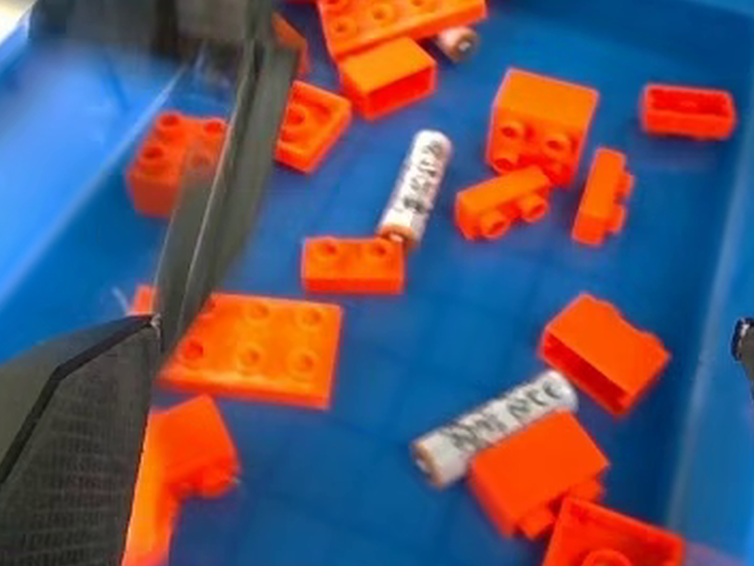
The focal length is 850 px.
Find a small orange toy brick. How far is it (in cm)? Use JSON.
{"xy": [513, 197], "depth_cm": 26.4}
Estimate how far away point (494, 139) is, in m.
0.276
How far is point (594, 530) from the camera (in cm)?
20.4
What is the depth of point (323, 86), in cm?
30.7
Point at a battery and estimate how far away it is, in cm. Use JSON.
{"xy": [443, 453], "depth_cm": 21.4}
